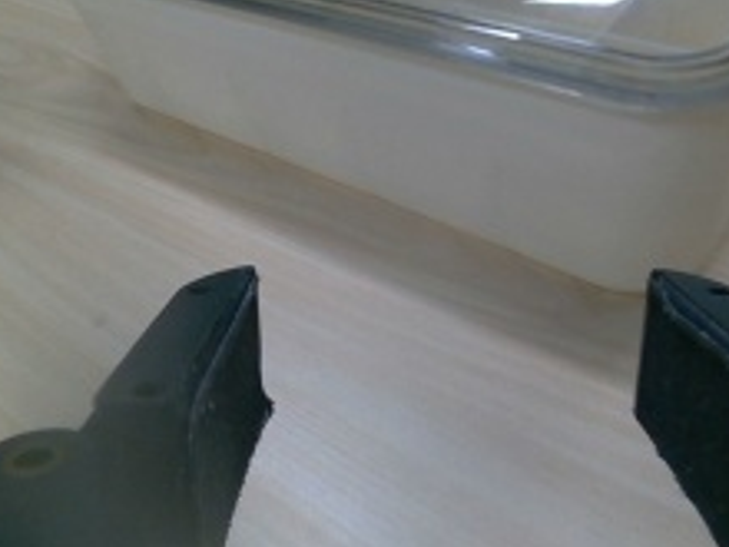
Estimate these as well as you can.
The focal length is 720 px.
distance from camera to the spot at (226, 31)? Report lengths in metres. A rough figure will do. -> 0.24 metres
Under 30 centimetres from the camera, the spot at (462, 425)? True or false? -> true
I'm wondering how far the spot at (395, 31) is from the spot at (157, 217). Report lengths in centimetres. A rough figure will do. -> 14 centimetres
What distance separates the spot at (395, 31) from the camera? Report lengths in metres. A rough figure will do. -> 0.19 metres
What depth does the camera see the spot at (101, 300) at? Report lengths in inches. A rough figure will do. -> 11 inches
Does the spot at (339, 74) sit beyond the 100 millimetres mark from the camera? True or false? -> true
